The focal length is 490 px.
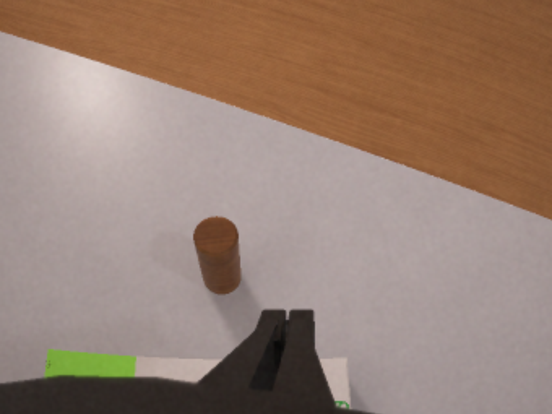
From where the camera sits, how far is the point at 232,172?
31.6cm

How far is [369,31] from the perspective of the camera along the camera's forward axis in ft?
5.411

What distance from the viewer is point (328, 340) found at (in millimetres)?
260

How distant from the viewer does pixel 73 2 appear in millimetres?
1697

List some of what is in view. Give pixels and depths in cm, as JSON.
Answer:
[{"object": "cylinder", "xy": [218, 254], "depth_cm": 22.9}]

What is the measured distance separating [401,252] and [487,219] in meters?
0.068

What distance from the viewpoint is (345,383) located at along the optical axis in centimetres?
22.6

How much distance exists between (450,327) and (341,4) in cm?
169.8

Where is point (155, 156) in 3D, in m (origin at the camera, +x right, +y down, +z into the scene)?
(-0.082, -0.033, 0.321)

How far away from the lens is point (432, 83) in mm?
1522

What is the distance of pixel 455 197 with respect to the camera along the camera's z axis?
31.3 centimetres

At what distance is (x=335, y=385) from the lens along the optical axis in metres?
0.226

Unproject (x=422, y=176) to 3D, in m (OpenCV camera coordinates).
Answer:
(0.100, -0.021, 0.321)
